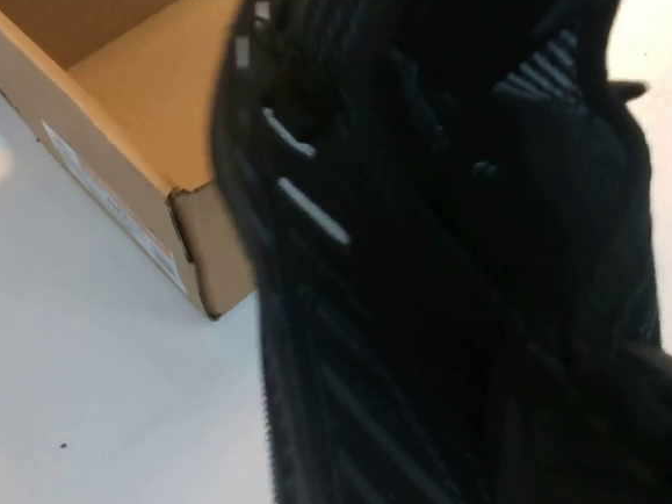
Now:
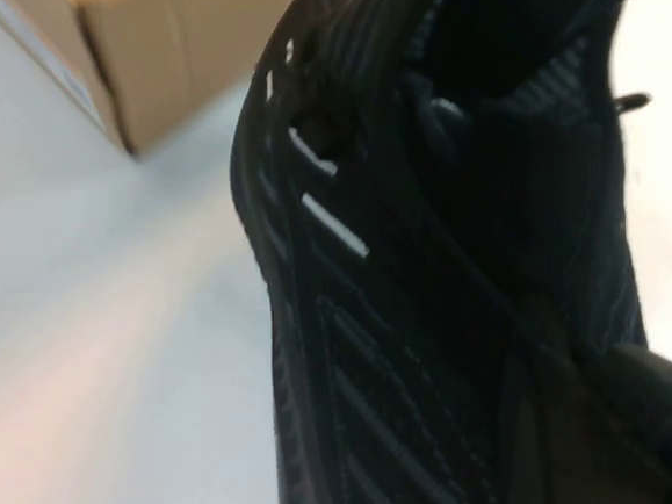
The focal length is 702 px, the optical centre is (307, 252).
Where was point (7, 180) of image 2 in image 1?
[98, 344]
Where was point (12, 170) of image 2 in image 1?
[103, 334]
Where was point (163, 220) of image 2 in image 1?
[239, 376]
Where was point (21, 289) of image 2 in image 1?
[109, 449]
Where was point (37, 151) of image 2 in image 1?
[125, 315]
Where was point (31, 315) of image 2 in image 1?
[118, 474]
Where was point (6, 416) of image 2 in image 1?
out of view
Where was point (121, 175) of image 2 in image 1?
[200, 335]
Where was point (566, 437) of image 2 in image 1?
on the gripper
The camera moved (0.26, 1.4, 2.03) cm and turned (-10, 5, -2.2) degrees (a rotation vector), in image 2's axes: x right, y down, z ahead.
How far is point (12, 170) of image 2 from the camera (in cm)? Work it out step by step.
In image 1: (103, 334)
Lens distortion: small
Corrected for the turn = (103, 334) rotated by (10, -5, 2.2) degrees = (35, 202)
Disparity in y = 202 - 170 = 32 px
Pixels from centre = 202 - 252 = -50 px
Depth = (focal length · move down - pixels from centre · move ahead) / disparity = (702 · 1.4 - (-50) · 2.03) / 32 = (982.8 - (-101.5)) / 32 = 1084.3 / 32 = 33.9 cm
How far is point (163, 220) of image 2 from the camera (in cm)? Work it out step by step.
In image 1: (239, 376)
Lens distortion: small
Corrected for the turn = (239, 376) rotated by (10, -5, 2.2) degrees = (175, 249)
Disparity in y = 249 - 220 = 29 px
Pixels from centre = 249 - 252 = -3 px
Depth = (focal length · move down - pixels from centre · move ahead) / disparity = (702 · 1.4 - (-3) · 2.03) / 29 = (982.8 - (-6.09)) / 29 = 988.89 / 29 = 34.1 cm
